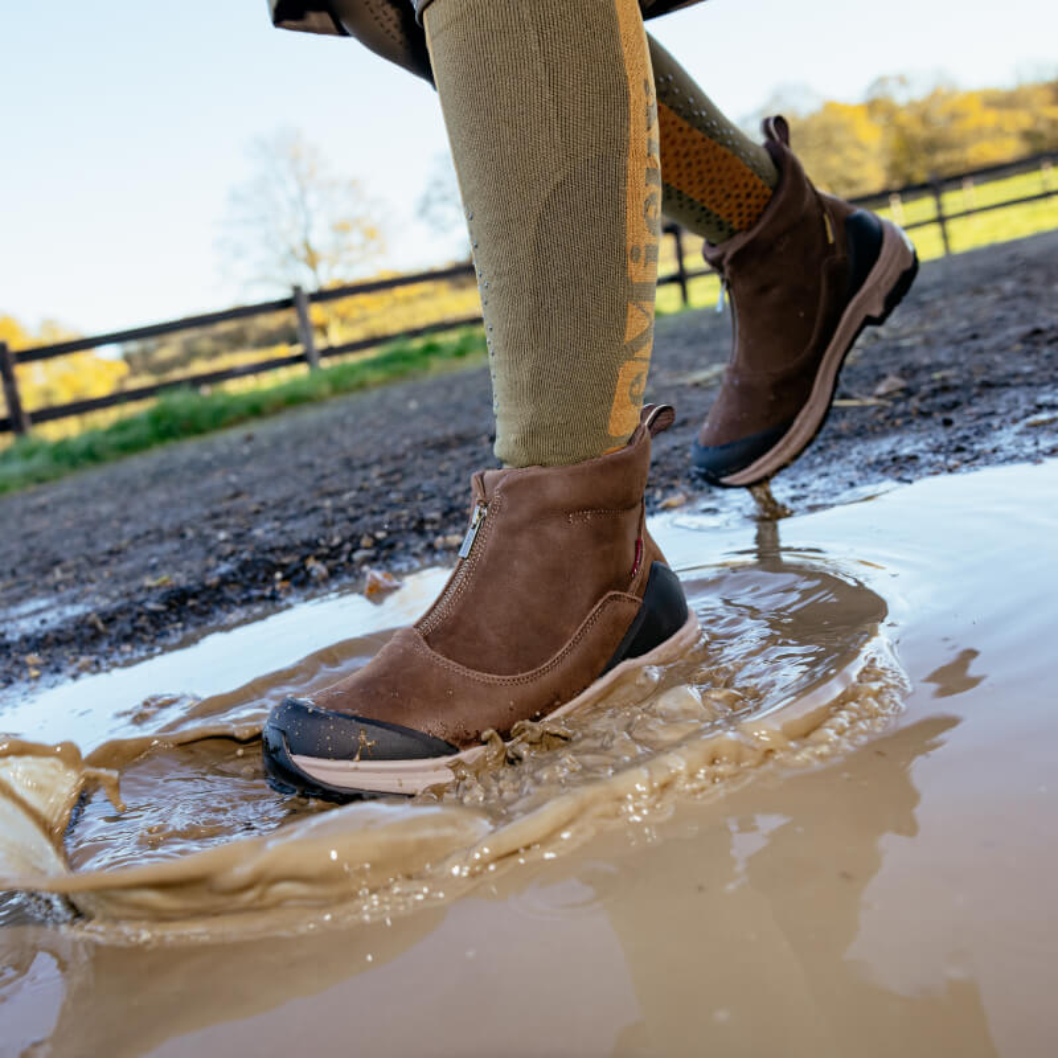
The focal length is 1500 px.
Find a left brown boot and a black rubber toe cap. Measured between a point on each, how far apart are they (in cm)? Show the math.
Left brown boot: pixel (501, 632), depth ≈ 95.7 cm
Black rubber toe cap: pixel (347, 735), depth ≈ 90.9 cm
Difference in the image plane ≈ 11.0 cm
Depth difference = 95.7 - 90.9 = 4.8 cm
Distance = sqrt(difference in the image plane^2 + depth difference^2) = sqrt(11.0^2 + 4.8^2) = 12.0 cm
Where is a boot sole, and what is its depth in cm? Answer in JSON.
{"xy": [435, 769], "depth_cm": 91.6}
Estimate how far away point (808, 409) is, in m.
1.299
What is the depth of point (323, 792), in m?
0.910
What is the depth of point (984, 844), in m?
0.715
